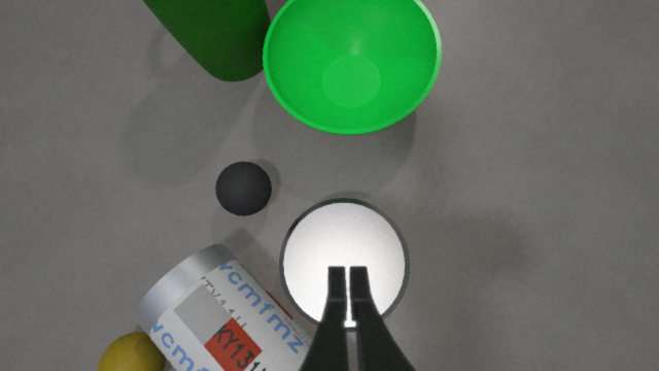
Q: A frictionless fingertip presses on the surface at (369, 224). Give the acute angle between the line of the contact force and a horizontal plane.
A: 90 degrees.
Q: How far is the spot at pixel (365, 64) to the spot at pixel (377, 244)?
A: 15 centimeters.
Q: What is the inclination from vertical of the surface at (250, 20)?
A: 2 degrees.
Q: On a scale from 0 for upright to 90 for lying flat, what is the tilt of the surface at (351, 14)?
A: 44 degrees.
